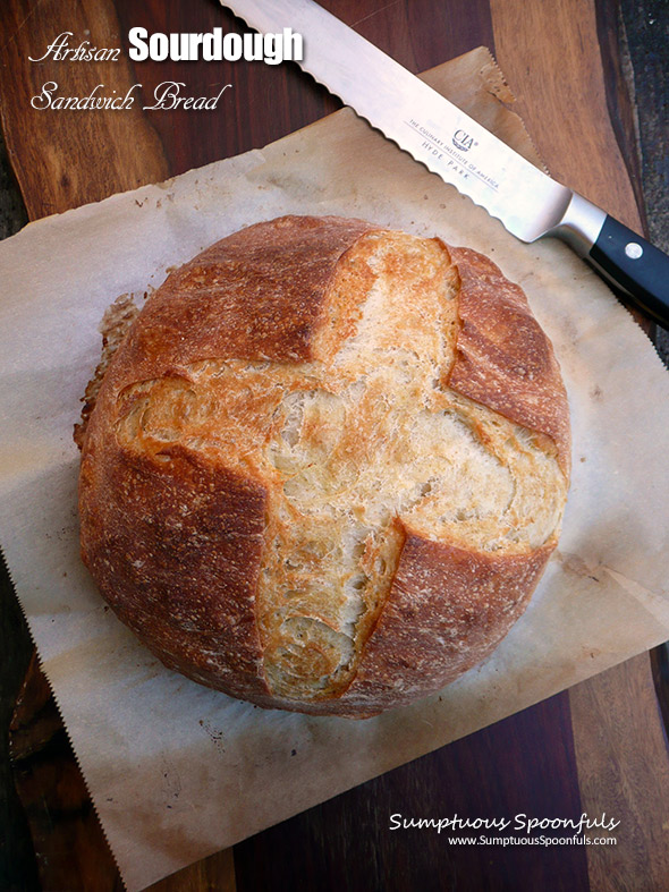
Depth estimate for the spot at x=463, y=417, please. Measure in cm. No need to be exact. Answer in a sentence.
The camera is 41 cm from the spot at x=463, y=417.

please estimate depth for the round sourdough loaf
Measure in cm. No need to be exact. Answer in a sentence.
That's 40 cm.

I'd like the distance from the camera to the spot at x=281, y=548. Measure in cm. No need to be exact. Answer in a sentence.
It's 40 cm away.

Checking: how far is the spot at x=489, y=396 from my camera right now, in cm? No need to be exact. Tell me briefly.
Estimated at 40 cm.

